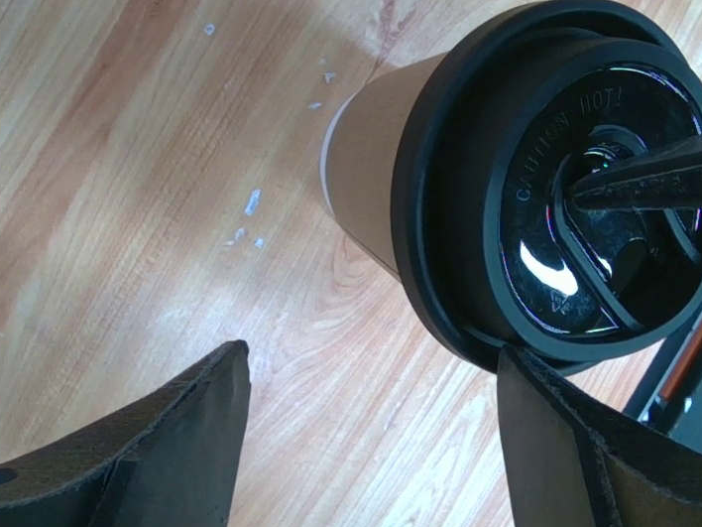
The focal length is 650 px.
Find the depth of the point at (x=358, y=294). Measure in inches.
~9.3 in
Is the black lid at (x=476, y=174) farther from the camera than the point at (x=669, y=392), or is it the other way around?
the point at (x=669, y=392)
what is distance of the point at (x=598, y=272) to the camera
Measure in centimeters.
~14.1 cm
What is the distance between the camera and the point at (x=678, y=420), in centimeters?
~32.6 cm
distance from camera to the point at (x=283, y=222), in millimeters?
~220 mm
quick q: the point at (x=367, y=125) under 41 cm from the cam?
yes
